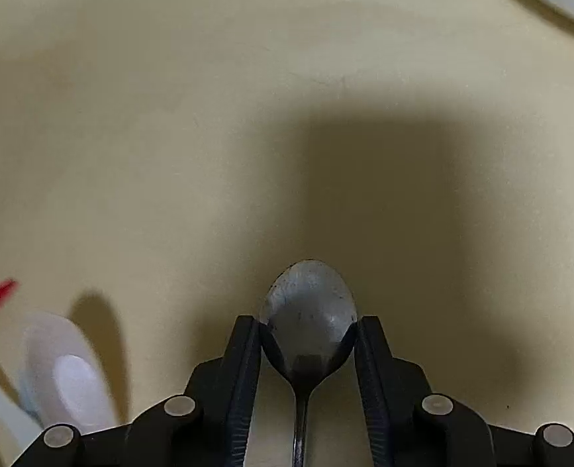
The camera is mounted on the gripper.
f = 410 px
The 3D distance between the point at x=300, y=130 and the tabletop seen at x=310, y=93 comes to 2.1 cm.
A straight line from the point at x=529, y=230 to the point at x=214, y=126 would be 14.5 cm long.
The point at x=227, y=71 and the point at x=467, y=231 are 13.6 cm apart.
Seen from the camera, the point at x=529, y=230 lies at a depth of 14.4 cm.
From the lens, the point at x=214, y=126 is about 18.1 cm away.
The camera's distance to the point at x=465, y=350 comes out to 13.3 cm.
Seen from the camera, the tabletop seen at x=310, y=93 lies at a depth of 18.1 cm.
